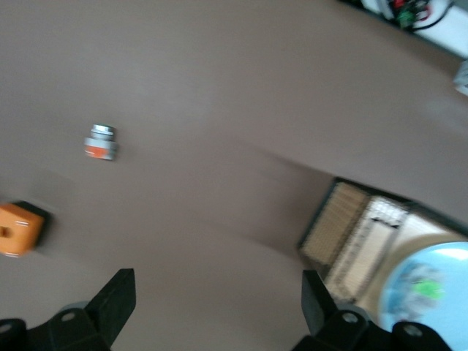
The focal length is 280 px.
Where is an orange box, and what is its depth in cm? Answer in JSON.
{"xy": [18, 228], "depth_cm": 51.2}
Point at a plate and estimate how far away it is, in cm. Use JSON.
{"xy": [431, 292], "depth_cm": 38.1}
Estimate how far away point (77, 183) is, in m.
0.561
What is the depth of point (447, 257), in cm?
38.0
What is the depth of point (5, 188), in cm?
56.8
